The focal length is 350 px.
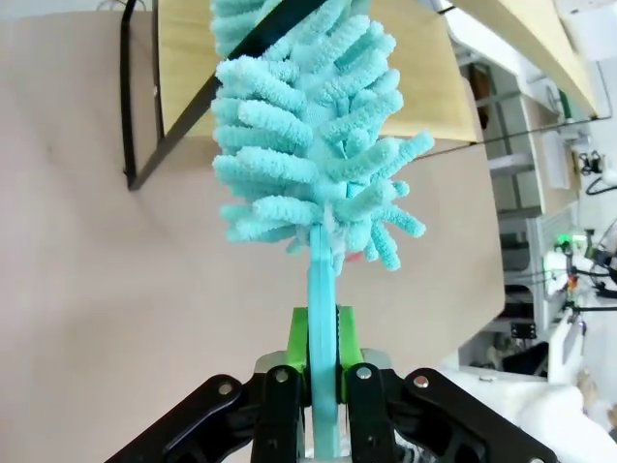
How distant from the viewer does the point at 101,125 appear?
1.013ft

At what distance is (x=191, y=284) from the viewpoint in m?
0.359

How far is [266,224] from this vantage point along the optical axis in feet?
0.376

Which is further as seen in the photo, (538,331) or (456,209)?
(538,331)

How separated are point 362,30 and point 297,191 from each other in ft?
0.211

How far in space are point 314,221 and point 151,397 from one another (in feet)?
1.044

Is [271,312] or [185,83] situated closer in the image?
[185,83]

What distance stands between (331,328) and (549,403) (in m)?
0.693

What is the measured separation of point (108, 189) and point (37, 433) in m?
0.270

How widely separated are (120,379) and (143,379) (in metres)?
0.025

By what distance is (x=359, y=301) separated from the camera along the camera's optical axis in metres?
0.501

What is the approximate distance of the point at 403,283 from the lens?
0.562 m

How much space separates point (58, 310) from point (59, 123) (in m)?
0.185

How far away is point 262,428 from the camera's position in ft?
0.270

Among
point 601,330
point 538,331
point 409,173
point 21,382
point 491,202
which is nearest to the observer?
point 21,382

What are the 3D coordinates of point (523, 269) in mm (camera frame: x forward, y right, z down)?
(1627, 1145, 200)

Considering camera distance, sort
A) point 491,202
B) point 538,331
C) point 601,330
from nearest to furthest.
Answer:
point 491,202 < point 538,331 < point 601,330

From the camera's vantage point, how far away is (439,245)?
63.3cm

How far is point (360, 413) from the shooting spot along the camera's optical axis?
86mm

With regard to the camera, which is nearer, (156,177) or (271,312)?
(156,177)

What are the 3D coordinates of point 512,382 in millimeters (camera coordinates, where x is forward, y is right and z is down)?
(666, 473, 347)

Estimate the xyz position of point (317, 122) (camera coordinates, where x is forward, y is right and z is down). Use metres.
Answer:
(0.118, 0.003, -0.038)

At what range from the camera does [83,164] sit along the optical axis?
0.976 ft
